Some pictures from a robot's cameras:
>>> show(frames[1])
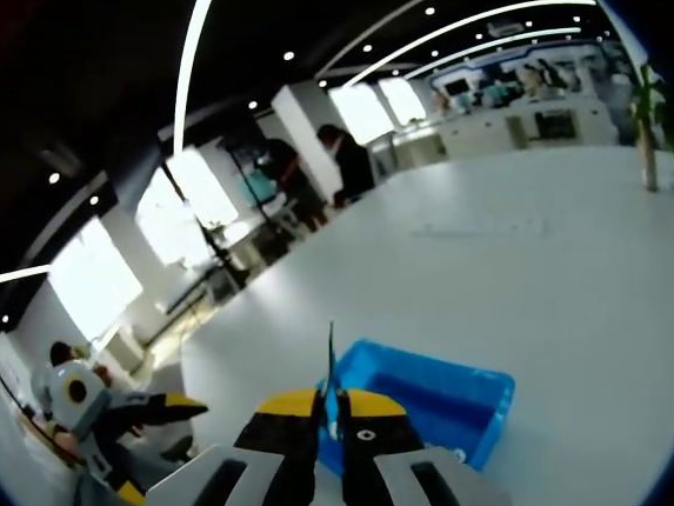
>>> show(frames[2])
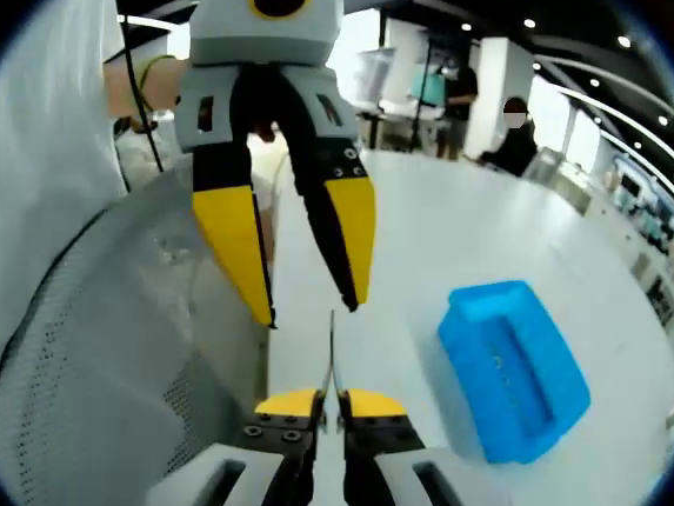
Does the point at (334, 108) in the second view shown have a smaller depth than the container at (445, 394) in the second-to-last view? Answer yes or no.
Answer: yes
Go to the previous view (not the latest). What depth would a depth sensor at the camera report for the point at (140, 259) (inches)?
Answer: 128.5 in
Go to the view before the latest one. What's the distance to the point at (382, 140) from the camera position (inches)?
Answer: 70.0 in
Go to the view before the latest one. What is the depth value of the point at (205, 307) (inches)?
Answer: 134.2 in
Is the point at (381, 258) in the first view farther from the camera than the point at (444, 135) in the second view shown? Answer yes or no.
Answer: no
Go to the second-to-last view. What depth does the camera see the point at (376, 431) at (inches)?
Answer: 2.5 in
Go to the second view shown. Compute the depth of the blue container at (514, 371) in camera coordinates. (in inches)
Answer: 7.7 in
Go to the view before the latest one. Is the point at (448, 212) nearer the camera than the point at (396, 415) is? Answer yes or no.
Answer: no
